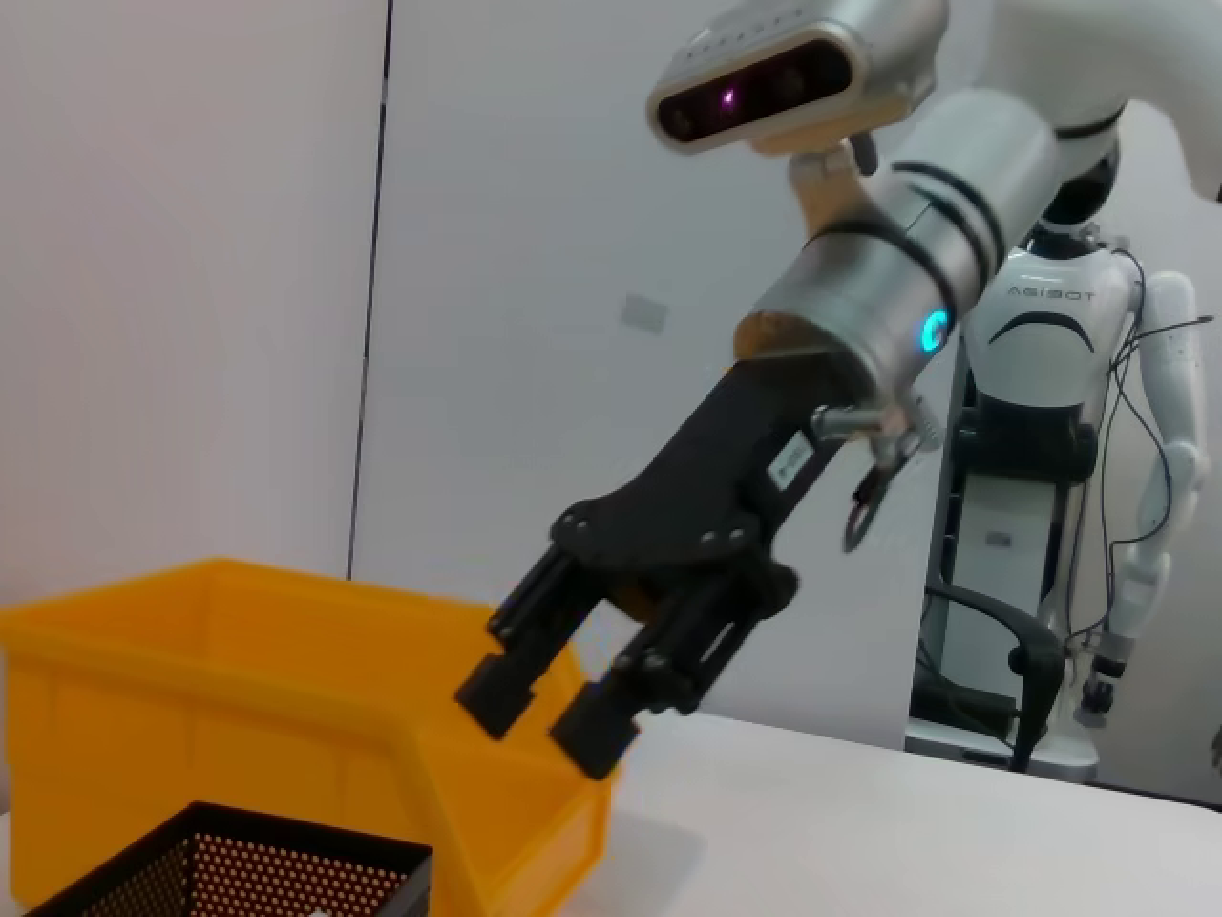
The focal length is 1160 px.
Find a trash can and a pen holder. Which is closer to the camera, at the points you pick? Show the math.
Trash can: pixel (251, 652), depth ≈ 54.7 cm
Pen holder: pixel (231, 870), depth ≈ 32.2 cm
Comparison: 32.2 < 54.7
Closer: pen holder
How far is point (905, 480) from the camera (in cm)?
75.0
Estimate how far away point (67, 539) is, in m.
0.581
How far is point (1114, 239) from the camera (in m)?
2.420
